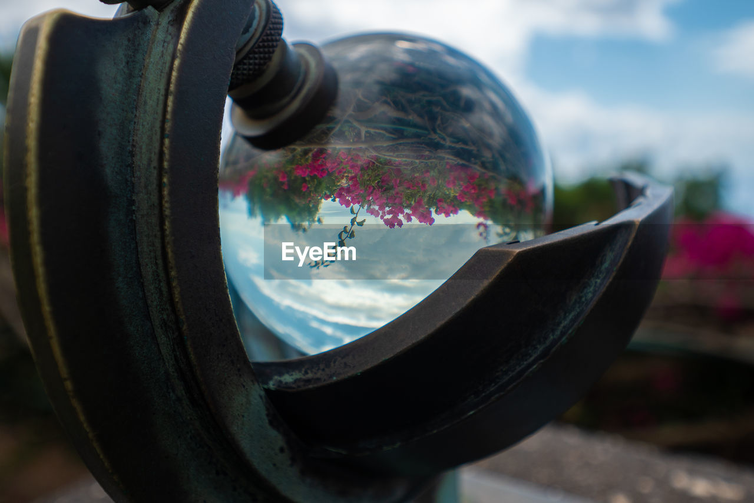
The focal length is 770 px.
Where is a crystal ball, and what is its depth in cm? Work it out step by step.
Pixel: (380, 193)
Opposite edges: (235, 308), (509, 93)
Apparent size = √((509 − 235)² + (308 − 93)²) = 348 px
True size ≈ 10.0 cm
Depth = focal length × true size / apparent size = 770 × 10.0 / 348 = 22.1 cm
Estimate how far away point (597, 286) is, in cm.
20.6
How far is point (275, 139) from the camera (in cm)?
22.5
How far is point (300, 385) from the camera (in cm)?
20.8
